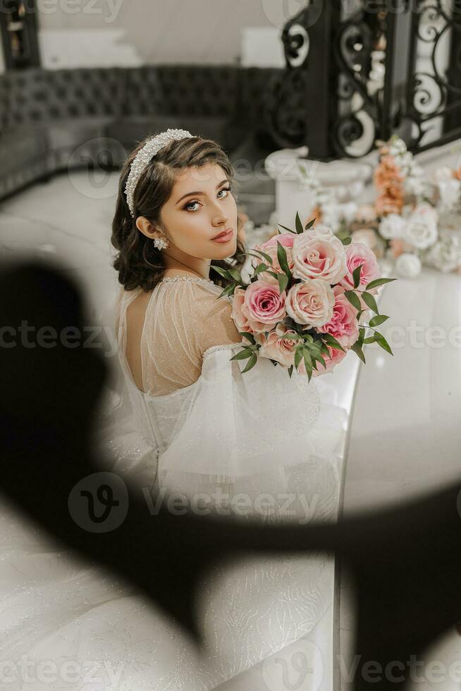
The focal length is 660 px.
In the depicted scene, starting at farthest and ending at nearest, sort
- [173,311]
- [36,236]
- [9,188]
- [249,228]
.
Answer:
[9,188] → [36,236] → [249,228] → [173,311]

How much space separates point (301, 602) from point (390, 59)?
2.50 metres

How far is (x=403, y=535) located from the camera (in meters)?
1.27

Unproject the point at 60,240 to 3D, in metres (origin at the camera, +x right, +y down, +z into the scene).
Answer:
(-1.02, -0.63, 4.00)

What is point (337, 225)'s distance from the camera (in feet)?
9.89

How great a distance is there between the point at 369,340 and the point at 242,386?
0.28 meters

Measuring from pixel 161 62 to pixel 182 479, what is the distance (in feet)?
21.3

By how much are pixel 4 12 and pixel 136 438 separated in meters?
6.71

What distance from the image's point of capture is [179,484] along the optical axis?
4.86ft

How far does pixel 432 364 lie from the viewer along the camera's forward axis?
217 centimetres

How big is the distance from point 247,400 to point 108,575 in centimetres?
49

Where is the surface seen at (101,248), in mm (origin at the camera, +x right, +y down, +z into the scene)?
(-565, -423, 2904)

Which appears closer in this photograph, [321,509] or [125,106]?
[321,509]

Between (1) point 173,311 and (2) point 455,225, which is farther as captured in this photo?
(2) point 455,225

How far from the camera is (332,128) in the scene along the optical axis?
10.4ft

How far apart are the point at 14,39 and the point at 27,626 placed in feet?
22.9

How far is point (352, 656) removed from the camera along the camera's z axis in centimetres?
140

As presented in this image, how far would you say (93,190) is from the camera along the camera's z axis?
499 cm

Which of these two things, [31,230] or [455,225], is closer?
[455,225]

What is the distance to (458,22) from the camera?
2.82m

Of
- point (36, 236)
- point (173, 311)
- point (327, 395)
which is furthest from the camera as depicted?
point (36, 236)

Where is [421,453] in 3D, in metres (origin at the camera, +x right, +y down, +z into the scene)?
(0.49, 0.28, 1.70)

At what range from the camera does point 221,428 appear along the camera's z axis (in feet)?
4.61
